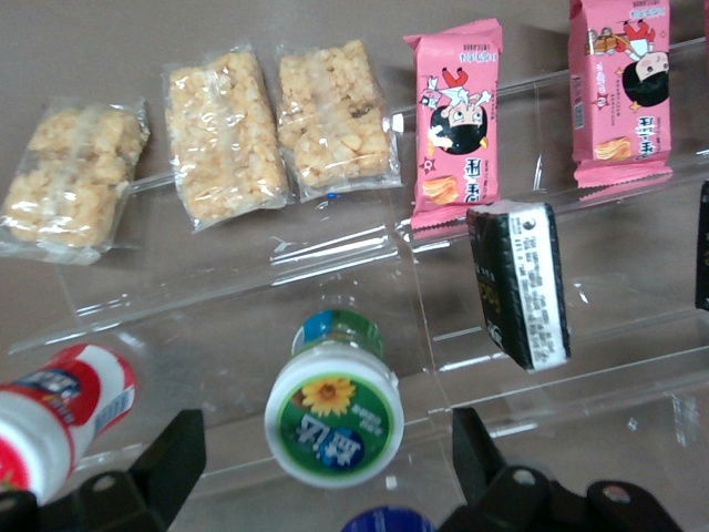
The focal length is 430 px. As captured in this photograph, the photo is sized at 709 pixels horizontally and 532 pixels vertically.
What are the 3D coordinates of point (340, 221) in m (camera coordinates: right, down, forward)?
(-0.014, -0.034, 0.319)

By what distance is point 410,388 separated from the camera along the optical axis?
342mm

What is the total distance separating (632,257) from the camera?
0.33 metres

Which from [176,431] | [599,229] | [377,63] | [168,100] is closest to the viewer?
[176,431]

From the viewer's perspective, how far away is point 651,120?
0.25 m

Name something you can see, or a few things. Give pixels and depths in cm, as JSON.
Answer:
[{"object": "green gum", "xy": [334, 413], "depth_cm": 16.4}]

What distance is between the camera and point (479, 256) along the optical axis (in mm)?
215

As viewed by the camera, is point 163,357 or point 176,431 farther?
point 163,357

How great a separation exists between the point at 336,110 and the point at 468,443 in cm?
22.1

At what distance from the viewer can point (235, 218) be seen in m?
0.32

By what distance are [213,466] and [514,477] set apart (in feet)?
1.03

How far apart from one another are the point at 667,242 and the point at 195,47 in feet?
1.26

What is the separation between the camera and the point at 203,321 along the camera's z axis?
1.078 feet

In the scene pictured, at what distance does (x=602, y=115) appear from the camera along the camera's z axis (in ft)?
0.83

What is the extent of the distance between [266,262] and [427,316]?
0.428 feet

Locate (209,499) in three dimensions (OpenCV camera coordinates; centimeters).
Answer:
(-7.3, 11.4, 20.7)

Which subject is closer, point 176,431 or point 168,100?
point 176,431

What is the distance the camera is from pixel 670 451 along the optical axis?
35.7 cm
